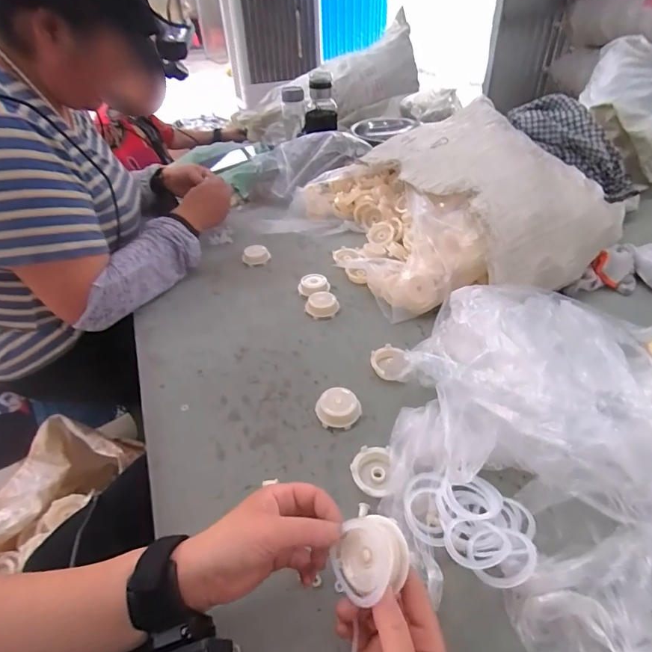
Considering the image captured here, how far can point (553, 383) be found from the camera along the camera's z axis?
368 millimetres

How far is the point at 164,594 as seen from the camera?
11.56 inches

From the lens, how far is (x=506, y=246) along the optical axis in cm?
61.3

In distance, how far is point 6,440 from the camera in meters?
0.832

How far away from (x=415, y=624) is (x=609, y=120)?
45.29 inches

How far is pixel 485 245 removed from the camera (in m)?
0.600

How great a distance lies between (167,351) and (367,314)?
1.024ft

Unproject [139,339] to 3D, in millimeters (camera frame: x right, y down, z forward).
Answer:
(-287, 20, 641)

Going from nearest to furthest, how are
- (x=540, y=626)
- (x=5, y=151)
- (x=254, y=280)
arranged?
(x=540, y=626)
(x=5, y=151)
(x=254, y=280)

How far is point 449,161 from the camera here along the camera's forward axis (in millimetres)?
786

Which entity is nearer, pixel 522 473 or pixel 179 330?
pixel 522 473

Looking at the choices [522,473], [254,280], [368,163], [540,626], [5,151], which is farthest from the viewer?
[368,163]

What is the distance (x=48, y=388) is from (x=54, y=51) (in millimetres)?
628

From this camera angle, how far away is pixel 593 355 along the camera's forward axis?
39.8 centimetres

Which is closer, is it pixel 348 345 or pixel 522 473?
pixel 522 473

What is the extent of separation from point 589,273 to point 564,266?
93 millimetres

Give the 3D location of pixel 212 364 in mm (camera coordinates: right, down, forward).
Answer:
(-162, 54, 598)

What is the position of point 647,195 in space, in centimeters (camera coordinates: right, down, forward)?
(74.6, -30.4, 96.4)

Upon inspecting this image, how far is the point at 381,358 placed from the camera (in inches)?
22.91

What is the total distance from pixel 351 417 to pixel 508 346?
0.198 meters

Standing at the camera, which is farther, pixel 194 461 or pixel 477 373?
pixel 194 461

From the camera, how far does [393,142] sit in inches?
36.73

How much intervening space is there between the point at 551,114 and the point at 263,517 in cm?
100.7
